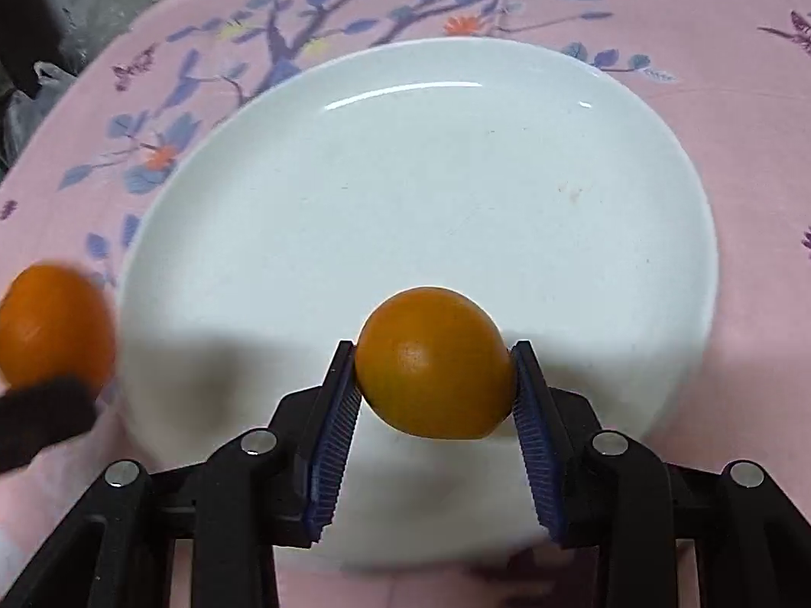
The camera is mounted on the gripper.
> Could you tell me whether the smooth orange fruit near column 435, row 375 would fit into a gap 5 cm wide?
yes
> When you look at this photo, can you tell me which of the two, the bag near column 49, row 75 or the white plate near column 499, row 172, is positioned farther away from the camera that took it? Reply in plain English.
The bag is the more distant one.
